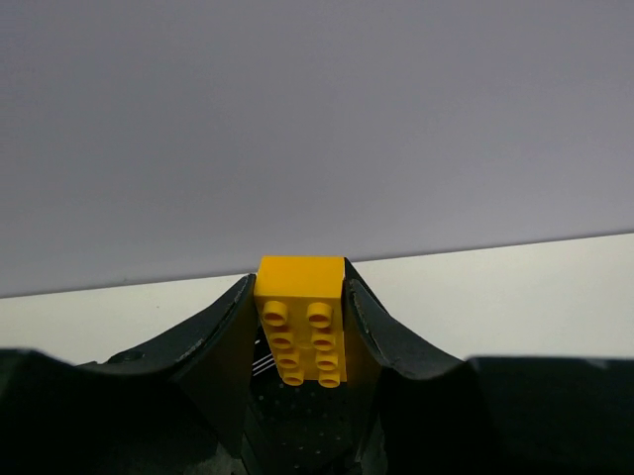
Q: what is distance of the yellow lego to the camera
[inches] Number only. Don't guess: give "unknown" if it isn't shown.
A: 5.4
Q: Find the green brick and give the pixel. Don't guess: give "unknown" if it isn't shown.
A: unknown
